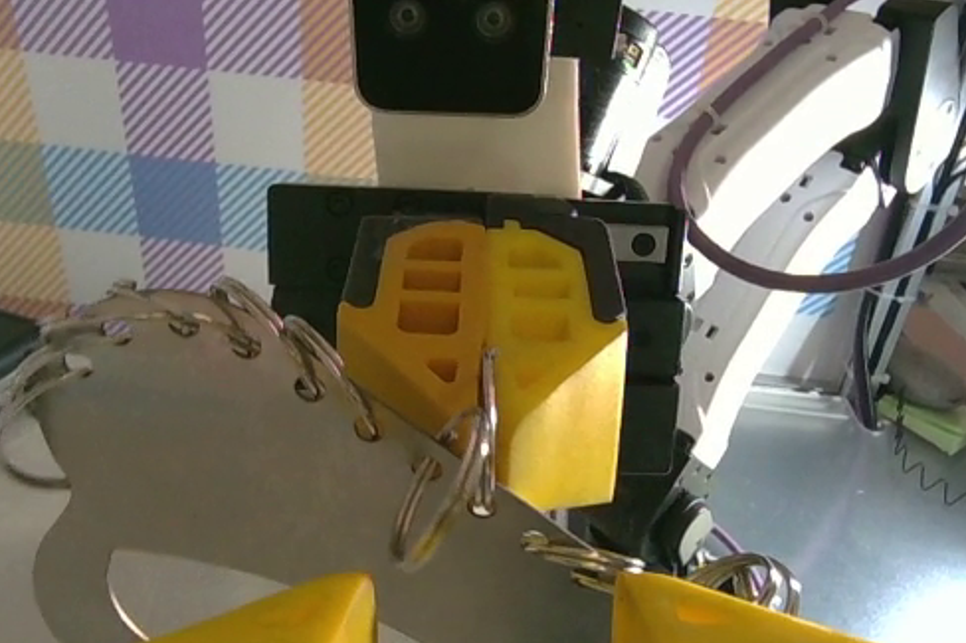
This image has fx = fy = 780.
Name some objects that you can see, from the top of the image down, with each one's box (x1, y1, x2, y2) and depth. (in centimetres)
- silver metal ring: [109, 279, 202, 336], 11.7 cm
- silver metal ring: [469, 348, 499, 518], 10.8 cm
- silver metal ring: [390, 408, 487, 570], 10.9 cm
- silver metal ring: [521, 530, 645, 594], 10.5 cm

